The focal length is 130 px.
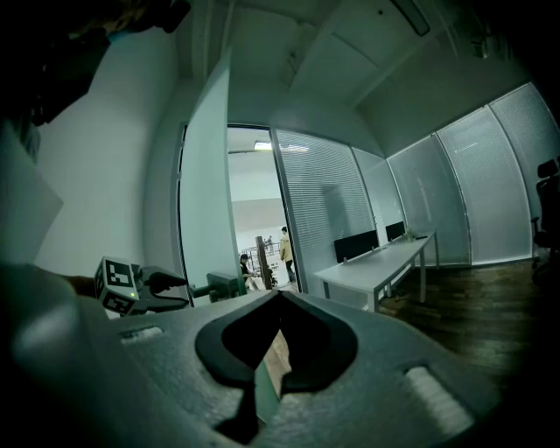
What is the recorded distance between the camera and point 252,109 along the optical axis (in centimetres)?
114.2

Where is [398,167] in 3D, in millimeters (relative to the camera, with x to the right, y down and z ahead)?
(2290, -1075, 1943)

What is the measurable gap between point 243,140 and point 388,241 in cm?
291.7

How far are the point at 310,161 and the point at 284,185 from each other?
0.475 m

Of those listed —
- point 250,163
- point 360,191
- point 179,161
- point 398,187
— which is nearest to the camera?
point 179,161

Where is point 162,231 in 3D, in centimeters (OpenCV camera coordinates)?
(-79.8, 5.9, 71.1)

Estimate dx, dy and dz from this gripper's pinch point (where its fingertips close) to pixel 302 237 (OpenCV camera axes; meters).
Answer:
(0.194, 0.075, 1.018)

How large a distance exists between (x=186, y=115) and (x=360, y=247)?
2211 mm

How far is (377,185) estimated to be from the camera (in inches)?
68.64

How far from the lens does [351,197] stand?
1467mm

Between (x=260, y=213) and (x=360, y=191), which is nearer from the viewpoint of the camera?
(x=360, y=191)

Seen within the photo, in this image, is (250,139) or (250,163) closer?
(250,139)

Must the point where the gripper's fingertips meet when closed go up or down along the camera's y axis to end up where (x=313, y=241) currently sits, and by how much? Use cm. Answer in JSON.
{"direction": "down", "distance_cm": 12.0}

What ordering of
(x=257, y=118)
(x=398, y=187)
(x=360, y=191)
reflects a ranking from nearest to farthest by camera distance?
(x=257, y=118) → (x=360, y=191) → (x=398, y=187)

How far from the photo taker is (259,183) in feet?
9.549

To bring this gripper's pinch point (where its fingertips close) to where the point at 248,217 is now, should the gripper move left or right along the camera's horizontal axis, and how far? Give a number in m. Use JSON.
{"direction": "left", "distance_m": 0.680}

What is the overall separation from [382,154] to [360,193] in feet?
4.915

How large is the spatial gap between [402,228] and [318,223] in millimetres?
1844

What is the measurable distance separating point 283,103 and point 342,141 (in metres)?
0.944

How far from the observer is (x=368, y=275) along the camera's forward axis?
0.735m

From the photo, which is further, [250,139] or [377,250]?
[250,139]

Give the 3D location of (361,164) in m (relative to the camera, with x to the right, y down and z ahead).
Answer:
(1.209, -0.877, 1.690)

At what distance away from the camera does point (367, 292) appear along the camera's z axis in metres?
0.587

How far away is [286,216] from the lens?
111.7 centimetres

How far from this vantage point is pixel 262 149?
2.258 metres

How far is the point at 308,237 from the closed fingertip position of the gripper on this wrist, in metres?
1.073

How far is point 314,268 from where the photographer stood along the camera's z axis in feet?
3.646
